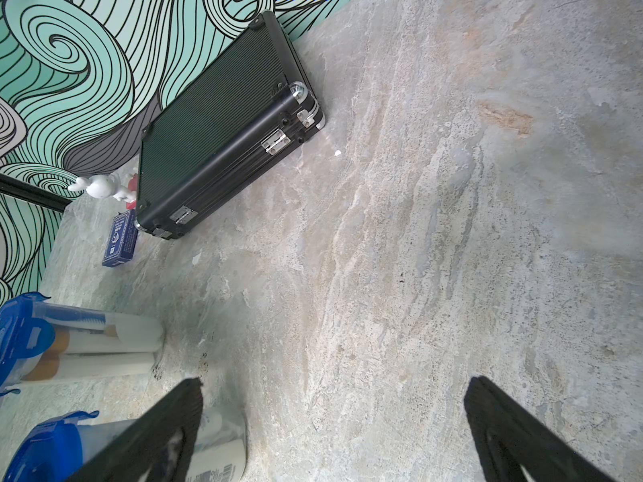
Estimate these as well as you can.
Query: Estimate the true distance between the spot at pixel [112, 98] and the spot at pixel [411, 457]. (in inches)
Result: 27.5 inches.
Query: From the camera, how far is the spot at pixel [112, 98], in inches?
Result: 20.7 inches.
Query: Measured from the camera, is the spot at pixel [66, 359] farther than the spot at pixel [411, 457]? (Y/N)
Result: Y.
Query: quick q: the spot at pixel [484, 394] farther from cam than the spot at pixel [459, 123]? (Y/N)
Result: N.
